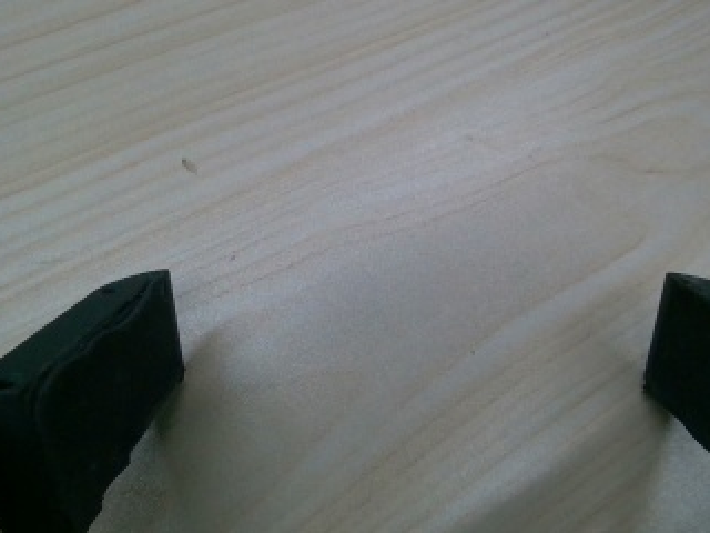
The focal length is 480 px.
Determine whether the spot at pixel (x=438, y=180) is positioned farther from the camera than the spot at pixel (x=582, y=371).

Yes.

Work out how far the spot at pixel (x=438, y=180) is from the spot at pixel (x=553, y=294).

roughly 0.038 metres

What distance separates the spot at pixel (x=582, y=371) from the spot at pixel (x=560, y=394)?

That's roughly 0.007 metres.

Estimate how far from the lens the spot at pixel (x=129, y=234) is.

0.113 metres.

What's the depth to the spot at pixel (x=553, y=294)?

0.102 metres, roughly.

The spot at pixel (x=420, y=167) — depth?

I'd say 0.118 metres.

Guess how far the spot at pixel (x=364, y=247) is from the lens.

It's 0.109 metres away.

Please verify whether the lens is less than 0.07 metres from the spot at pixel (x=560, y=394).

No.

